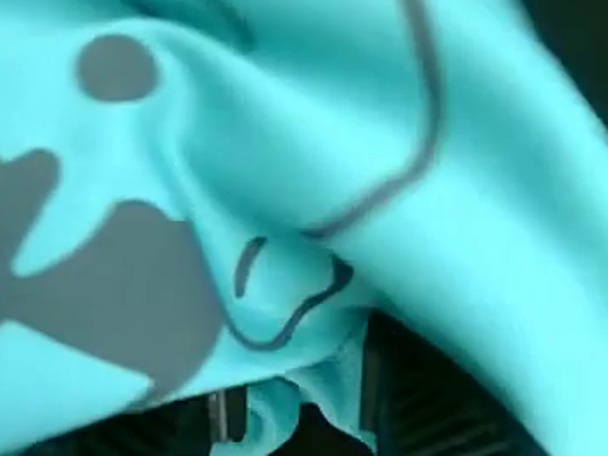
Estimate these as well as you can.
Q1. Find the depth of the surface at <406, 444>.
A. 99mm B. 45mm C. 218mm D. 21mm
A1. A. 99mm

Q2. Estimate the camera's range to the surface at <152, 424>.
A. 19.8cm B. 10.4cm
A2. B. 10.4cm

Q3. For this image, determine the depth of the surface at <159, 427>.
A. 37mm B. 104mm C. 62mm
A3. B. 104mm

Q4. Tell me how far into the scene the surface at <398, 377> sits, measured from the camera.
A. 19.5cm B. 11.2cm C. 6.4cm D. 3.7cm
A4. B. 11.2cm

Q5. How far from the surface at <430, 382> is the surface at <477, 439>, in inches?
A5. 0.5in

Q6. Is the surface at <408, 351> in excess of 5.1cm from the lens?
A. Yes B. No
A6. A. Yes

